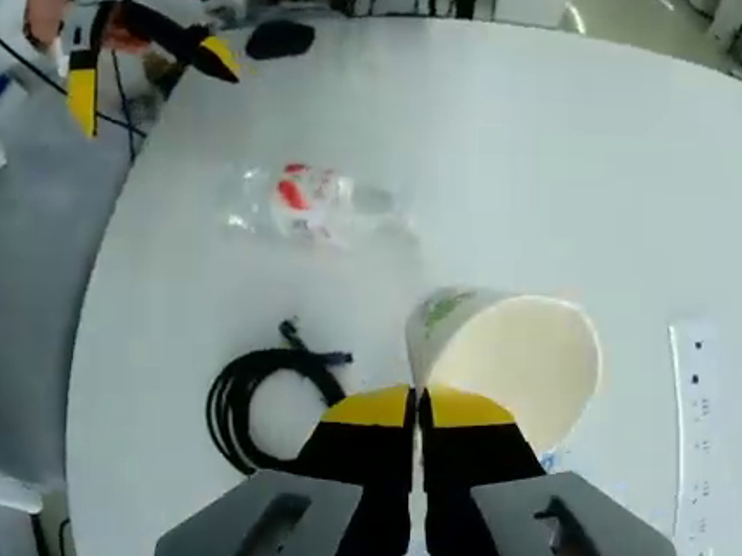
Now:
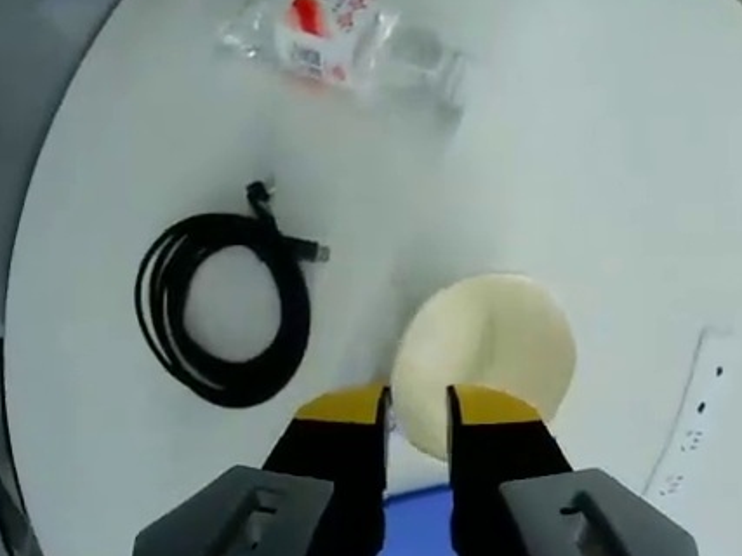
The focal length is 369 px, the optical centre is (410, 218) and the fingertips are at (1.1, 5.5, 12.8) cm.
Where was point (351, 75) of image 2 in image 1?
[334, 232]
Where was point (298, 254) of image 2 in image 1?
[328, 364]
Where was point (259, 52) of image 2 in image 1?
[260, 229]
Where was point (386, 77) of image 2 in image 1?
[359, 226]
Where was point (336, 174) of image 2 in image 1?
[341, 303]
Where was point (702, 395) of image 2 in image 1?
[691, 369]
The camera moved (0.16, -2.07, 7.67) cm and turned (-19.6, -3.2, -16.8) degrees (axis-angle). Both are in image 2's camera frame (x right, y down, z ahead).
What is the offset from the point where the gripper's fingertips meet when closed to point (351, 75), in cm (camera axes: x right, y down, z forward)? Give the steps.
Same point in image 1: (334, 232)
Lens distortion: too large to triangulate
Estimated depth: about 18.4 cm
Right of the camera: about -3.1 cm
Down from the camera: about -7.6 cm
Offset = (right, down, depth) - fingertips = (-3.1, -7.6, 18.4) - (1.1, 5.5, 12.8) = (-4.2, -13.1, 5.6) cm
Would closing now pinch that exact spot? no
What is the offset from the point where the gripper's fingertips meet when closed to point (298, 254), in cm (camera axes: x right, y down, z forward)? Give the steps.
Same point in image 1: (328, 364)
Lens distortion: too large to triangulate
Estimated depth: about 18.2 cm
Right of the camera: about -5.8 cm
Down from the camera: about 1.9 cm
Offset = (right, down, depth) - fingertips = (-5.8, 1.9, 18.2) - (1.1, 5.5, 12.8) = (-6.9, -3.6, 5.4) cm
Would closing now pinch that exact spot? no
